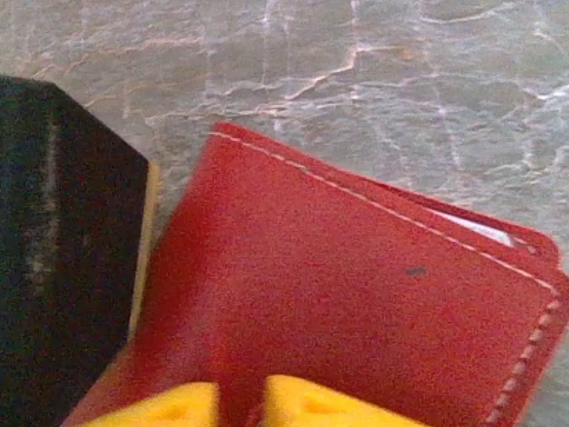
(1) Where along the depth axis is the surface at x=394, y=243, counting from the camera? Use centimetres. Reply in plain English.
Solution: Around 10.1 cm.
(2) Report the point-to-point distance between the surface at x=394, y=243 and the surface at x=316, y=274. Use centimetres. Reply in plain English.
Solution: 1.5 cm
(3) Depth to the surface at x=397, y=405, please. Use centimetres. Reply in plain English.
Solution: The surface at x=397, y=405 sits about 9.5 cm away.
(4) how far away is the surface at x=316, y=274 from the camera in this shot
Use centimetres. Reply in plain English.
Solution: Roughly 10.4 cm from the viewpoint.
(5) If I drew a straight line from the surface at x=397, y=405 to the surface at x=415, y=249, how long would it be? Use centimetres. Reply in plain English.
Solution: roughly 2.7 cm
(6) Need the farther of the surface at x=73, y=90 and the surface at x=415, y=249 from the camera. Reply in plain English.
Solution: Looks like the surface at x=73, y=90.
